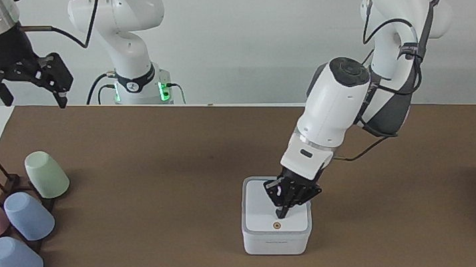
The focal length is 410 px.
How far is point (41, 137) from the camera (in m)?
1.15
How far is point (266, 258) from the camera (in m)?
0.95
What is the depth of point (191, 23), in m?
1.71
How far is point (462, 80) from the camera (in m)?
2.04
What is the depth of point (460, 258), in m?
0.96
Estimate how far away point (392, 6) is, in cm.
74.4
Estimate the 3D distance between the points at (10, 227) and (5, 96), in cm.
34.9
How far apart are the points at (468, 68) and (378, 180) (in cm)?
123.5
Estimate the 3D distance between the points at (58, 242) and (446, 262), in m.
0.90
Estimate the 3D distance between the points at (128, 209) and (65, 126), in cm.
36.0
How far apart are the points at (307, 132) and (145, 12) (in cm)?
67.5
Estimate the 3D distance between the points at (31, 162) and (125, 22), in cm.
45.5
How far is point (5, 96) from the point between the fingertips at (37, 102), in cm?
4.7
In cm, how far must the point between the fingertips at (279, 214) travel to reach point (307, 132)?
24.4
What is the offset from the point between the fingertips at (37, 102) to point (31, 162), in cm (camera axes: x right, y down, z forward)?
-14.2, 9.0, 23.3
